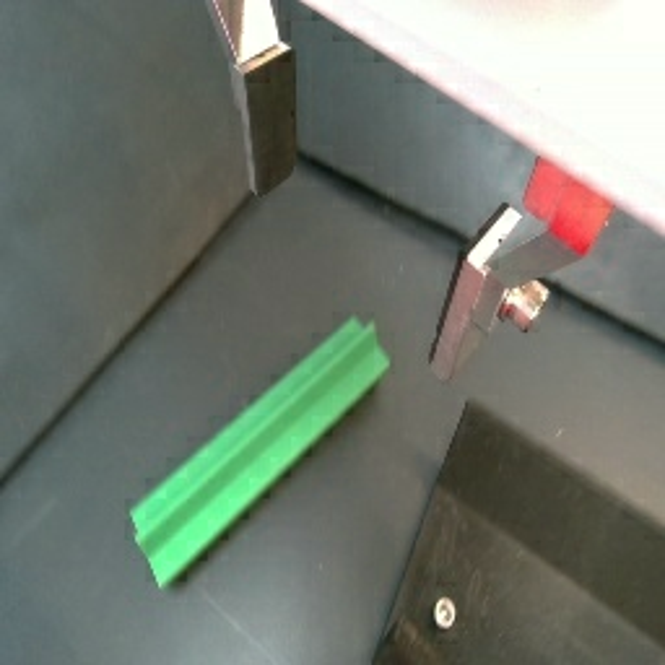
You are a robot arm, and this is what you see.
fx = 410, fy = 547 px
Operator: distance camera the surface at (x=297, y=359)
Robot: Somewhere near 27.2cm.
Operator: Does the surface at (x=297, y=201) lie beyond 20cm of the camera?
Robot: Yes
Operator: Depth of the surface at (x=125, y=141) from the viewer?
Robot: Looks like 27.2cm.
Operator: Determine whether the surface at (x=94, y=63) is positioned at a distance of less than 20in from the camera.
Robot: Yes
